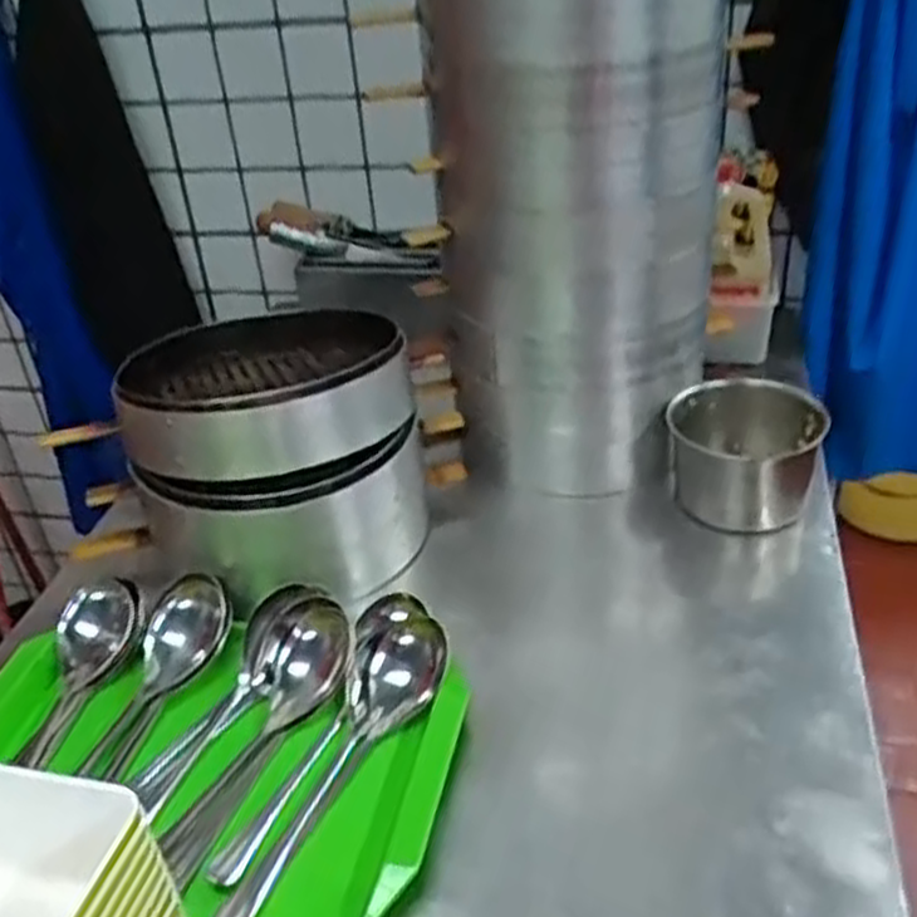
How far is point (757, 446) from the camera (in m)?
0.949
